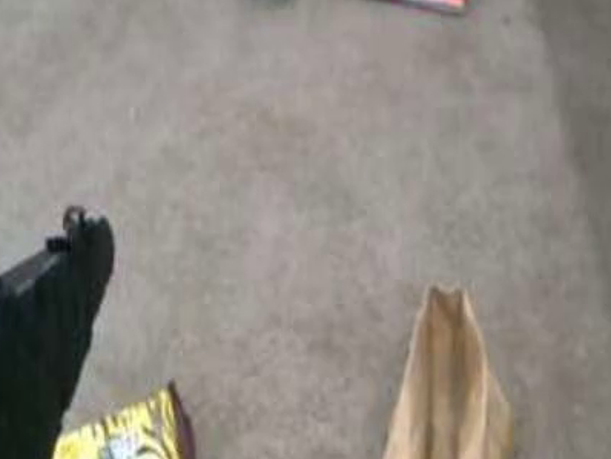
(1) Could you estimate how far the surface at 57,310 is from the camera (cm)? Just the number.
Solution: 10.2
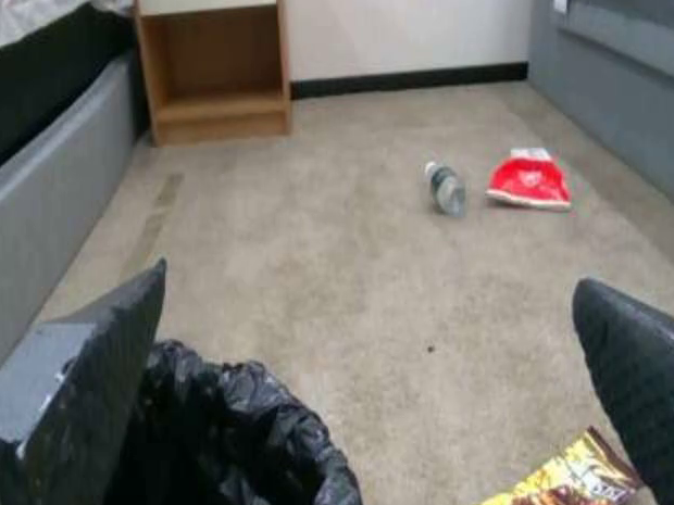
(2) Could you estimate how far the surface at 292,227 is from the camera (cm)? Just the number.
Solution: 111.2
